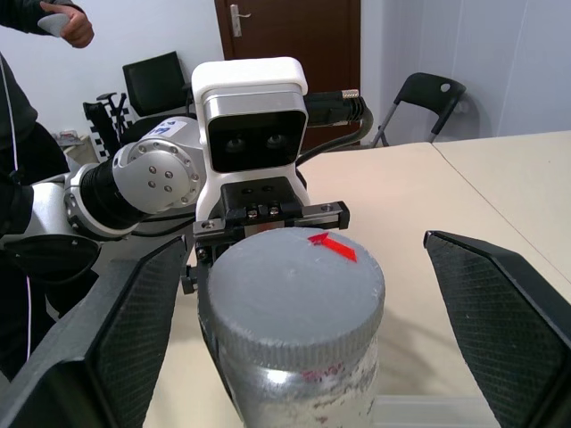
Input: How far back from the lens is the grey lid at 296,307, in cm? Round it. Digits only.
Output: 9
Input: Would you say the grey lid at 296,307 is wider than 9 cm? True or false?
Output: false
